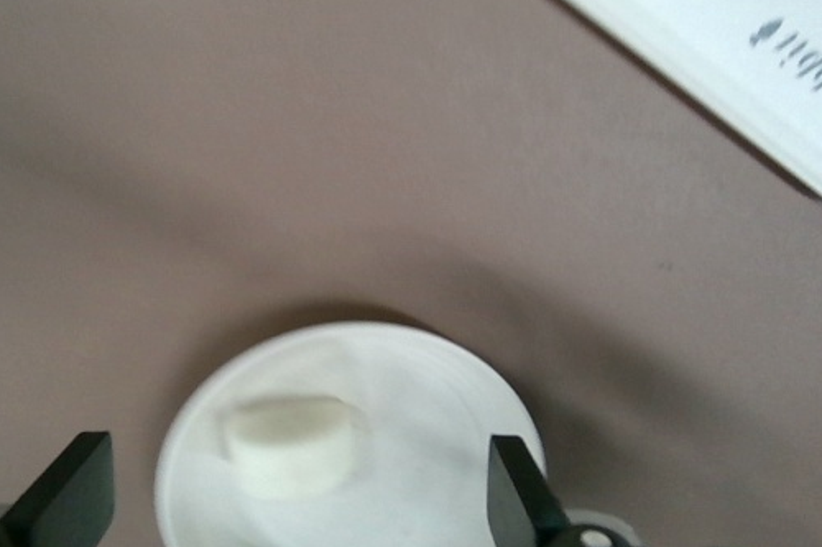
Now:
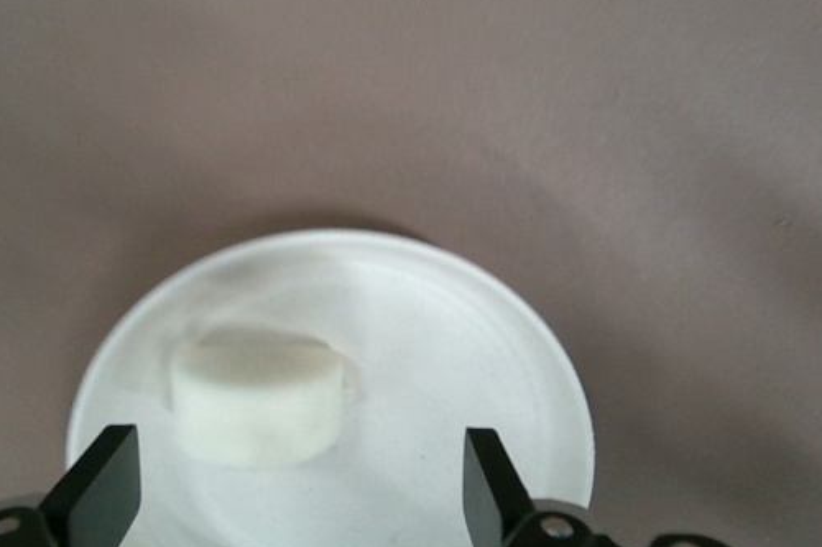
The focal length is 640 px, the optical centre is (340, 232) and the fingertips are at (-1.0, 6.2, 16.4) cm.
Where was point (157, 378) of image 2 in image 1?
[215, 439]
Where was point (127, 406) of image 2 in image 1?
[196, 463]
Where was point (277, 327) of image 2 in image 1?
[299, 391]
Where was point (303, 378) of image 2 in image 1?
[323, 427]
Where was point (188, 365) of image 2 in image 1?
[237, 427]
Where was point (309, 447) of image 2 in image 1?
[334, 474]
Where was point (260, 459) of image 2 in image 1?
[298, 488]
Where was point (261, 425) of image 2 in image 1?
[297, 465]
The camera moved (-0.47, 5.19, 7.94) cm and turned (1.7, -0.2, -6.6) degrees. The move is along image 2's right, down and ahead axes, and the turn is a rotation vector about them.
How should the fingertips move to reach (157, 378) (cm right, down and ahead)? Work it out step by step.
Match in image 1: (215, 439)
Lens distortion: small
Without the rotation = (215, 439) rotated by (-1.7, 0.2, 6.6) degrees = (192, 444)
Shift in y = 444 - 378 = 66 px
Pixels from centre = 444 - 232 = 212 px
Depth = (focal length * move down - pixels from centre * move ahead) / shift = (640 * 5.19 - 212 * 7.94) / 66 = (3321.6 - 1683.28) / 66 = 1638.32 / 66 = 24.8 cm
Right of the camera = (x - centre x) * depth / focal length = (157 - 340) * 24.8 / 640 = -7.1 cm
Down from the camera = (y - centre y) * depth / focal length = (378 - 232) * 24.8 / 640 = 5.7 cm
Offset = (right, down, depth) - fingertips = (-7.1, 5.7, 24.8) - (-1.0, 6.2, 16.4) = (-6.1, -0.5, 8.4) cm
Between the fingers? no
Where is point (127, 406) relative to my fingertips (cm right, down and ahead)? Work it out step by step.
Match in image 1: (196, 463)
Lens distortion: small
Without the rotation = (196, 463) rotated by (-1.7, 0.2, 6.6) degrees = (170, 466)
Shift in y = 466 - 406 = 60 px
Pixels from centre = 466 - 232 = 234 px
Depth = (focal length * move down - pixels from centre * move ahead) / shift = (640 * 5.19 - 234 * 7.94) / 60 = (3321.6 - 1857.96) / 60 = 1463.64 / 60 = 24.4 cm
Right of the camera = (x - centre x) * depth / focal length = (127 - 340) * 24.4 / 640 = -8.1 cm
Down from the camera = (y - centre y) * depth / focal length = (406 - 232) * 24.4 / 640 = 6.6 cm
Offset = (right, down, depth) - fingertips = (-8.1, 6.6, 24.4) - (-1.0, 6.2, 16.4) = (-7.1, 0.4, 8.0) cm
Between the fingers? no
